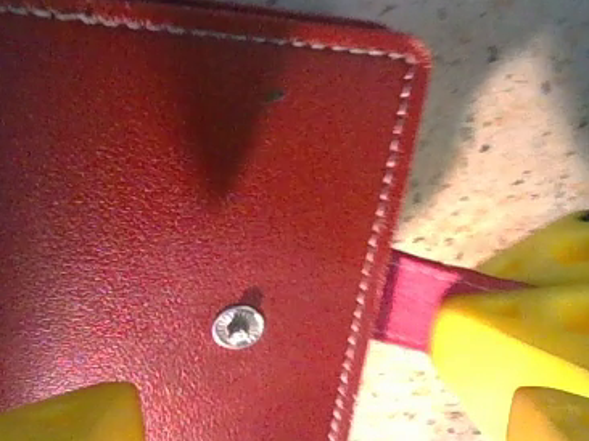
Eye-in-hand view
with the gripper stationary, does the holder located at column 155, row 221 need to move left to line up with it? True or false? False.
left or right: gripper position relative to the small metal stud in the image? Right.
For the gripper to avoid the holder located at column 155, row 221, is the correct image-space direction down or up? Down.
